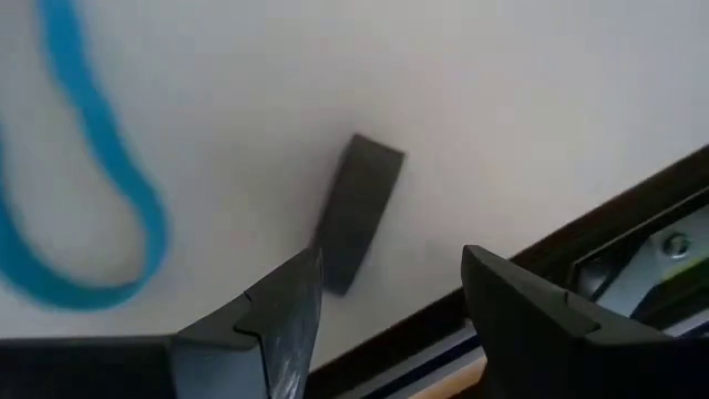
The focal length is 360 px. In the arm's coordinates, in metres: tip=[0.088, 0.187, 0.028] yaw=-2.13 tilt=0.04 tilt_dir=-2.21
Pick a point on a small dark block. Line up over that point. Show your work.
Small dark block: pixel (360, 211)
Where the gripper would land: (385, 221)
Offset right in the picture ≈ -0.009 m
Offset up in the picture ≈ 0.005 m
Picture right, in the arm's axes = (cos(yaw), sin(yaw)) = (cos(-2.13), sin(-2.13)) = (-0.531, -0.848)
Picture up, in the arm's axes = (-sin(yaw), cos(yaw)) = (0.848, -0.531)
Move = offset right × picture right + offset up × picture up = -0.009 × (-0.531, -0.848) + 0.005 × (0.848, -0.531) = (0.009, 0.005) m
Goal = tip + move = (0.088, 0.187) + (0.009, 0.005) = (0.097, 0.192) m
Length of the move = √(0.009² + 0.005²) = 0.010 m
Lined up before the move (within 0.02 m)? 0.010 < 0.02, so yes
